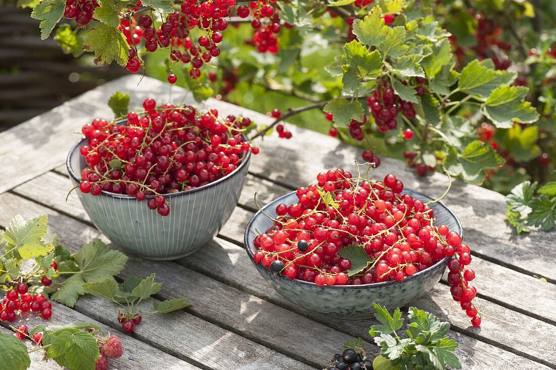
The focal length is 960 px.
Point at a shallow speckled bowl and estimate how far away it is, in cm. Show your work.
Pixel: (350, 293)
Endpoints: (260, 272), (441, 275)
Size in pixels = √((441 − 260)² + (275 − 272)²) = 181 px
Actual size ≈ 12.3 cm
Distance = focal length × actual size ÷ size in pixels = 960 × 12.3 ÷ 181 = 65.2 cm
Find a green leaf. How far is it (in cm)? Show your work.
Pixel: (89, 270)
Endpoints: (55, 299), (117, 250)
Size in pixels = √((117 − 55)² + (299 − 250)²) = 79 px
Actual size ≈ 6.0 cm
Distance = focal length × actual size ÷ size in pixels = 960 × 6.0 ÷ 79 = 72.9 cm
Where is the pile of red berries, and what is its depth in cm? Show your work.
Pixel: (363, 228)
Endpoints: (275, 222), (470, 255)
Size in pixels = √((470 − 275)² + (255 − 222)²) = 198 px
Actual size ≈ 13.7 cm
Distance = focal length × actual size ÷ size in pixels = 960 × 13.7 ÷ 198 = 66.4 cm
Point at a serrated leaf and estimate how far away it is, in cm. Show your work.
Pixel: (472, 161)
Endpoints: (443, 167), (501, 156)
Size in pixels = √((501 − 443)² + (167 − 156)²) = 59 px
Actual size ≈ 5.1 cm
Distance = focal length × actual size ÷ size in pixels = 960 × 5.1 ÷ 59 = 83.0 cm
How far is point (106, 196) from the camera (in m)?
0.70
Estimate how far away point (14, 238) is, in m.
0.71
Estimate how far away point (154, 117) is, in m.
0.76
